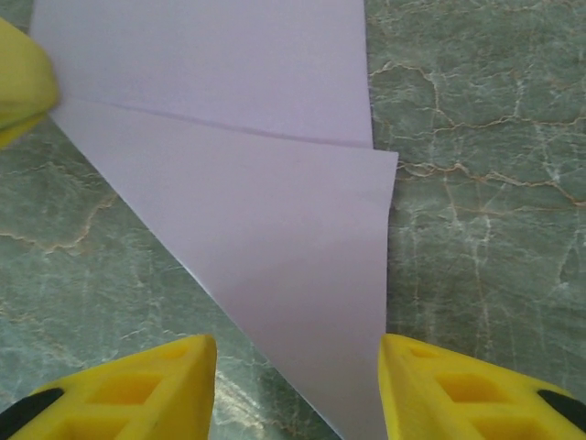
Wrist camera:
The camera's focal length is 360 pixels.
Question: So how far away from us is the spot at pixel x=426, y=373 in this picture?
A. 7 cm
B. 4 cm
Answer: A. 7 cm

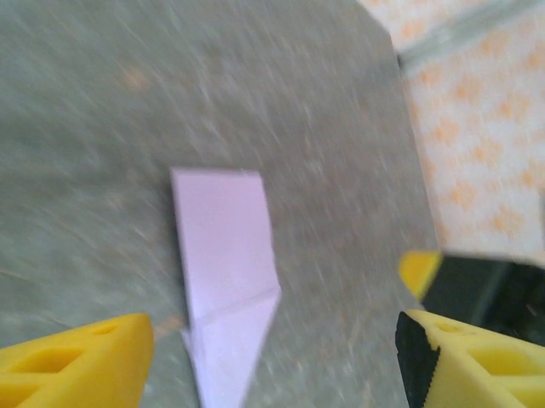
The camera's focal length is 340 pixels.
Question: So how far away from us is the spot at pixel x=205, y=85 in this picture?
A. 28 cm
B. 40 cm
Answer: A. 28 cm

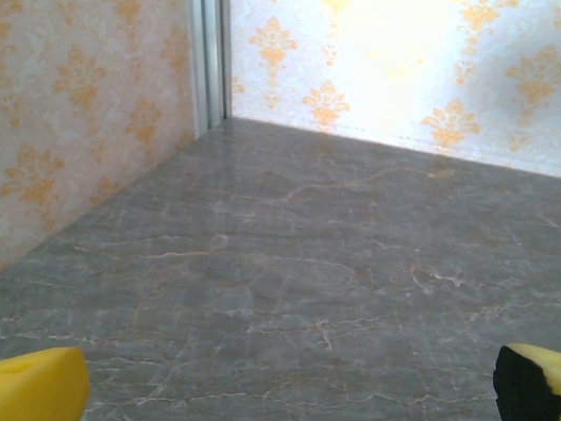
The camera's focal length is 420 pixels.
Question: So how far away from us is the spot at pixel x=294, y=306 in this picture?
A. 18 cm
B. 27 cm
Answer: B. 27 cm

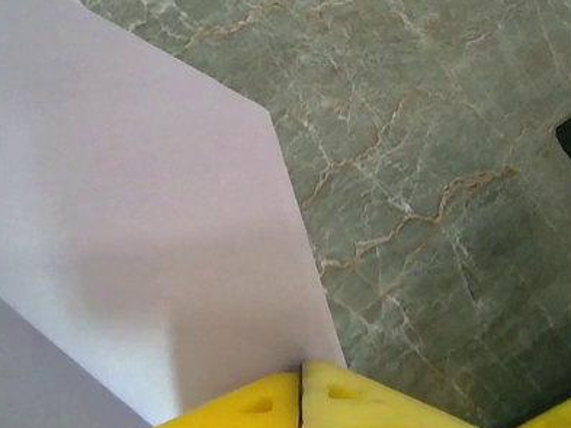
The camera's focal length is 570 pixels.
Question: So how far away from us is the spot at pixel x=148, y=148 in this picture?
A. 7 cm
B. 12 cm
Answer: B. 12 cm

